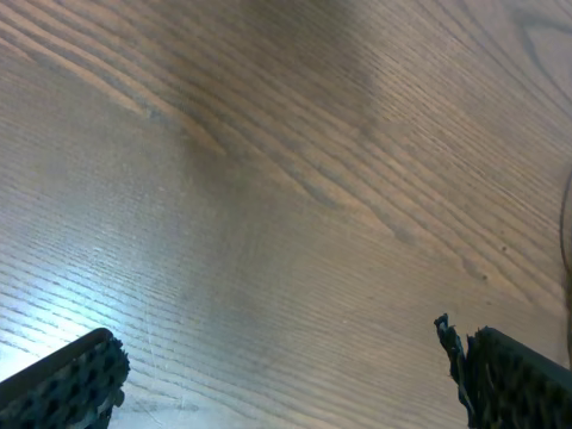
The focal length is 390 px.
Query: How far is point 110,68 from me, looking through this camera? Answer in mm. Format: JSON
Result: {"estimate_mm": 263}
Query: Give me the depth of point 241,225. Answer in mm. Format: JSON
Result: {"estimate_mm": 295}
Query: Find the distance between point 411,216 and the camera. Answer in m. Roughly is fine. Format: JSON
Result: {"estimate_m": 0.34}
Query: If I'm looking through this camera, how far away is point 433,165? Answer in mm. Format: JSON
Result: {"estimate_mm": 344}
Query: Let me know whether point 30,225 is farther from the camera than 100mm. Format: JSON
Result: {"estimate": true}
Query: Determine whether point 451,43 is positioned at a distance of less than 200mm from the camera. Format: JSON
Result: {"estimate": false}
